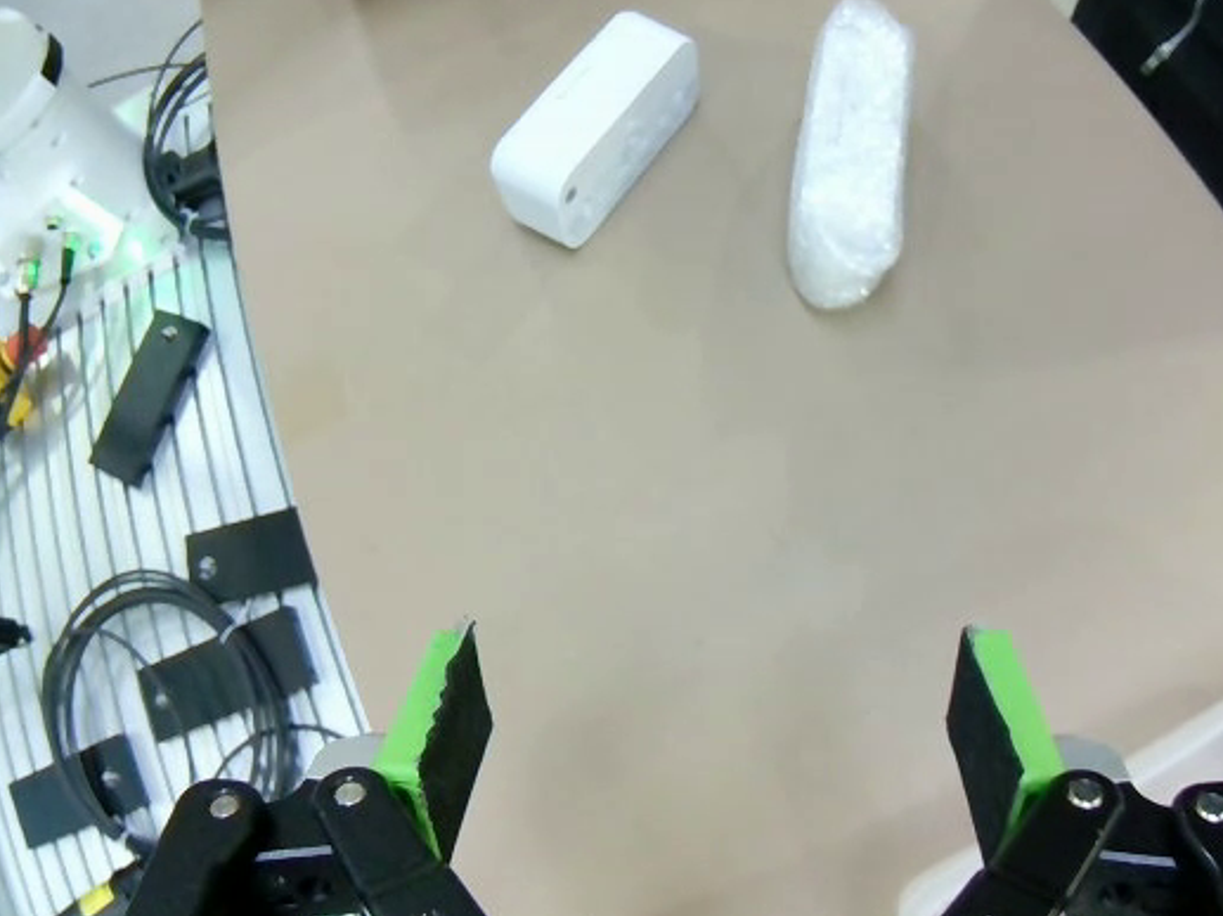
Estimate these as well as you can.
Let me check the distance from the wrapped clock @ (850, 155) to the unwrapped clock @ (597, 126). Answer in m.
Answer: roughly 0.133 m
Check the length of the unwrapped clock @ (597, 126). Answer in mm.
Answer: Roughly 141 mm.
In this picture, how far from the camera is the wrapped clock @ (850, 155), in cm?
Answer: 41.1 cm, roughly.
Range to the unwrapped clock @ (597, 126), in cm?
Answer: Depth: 43.7 cm.
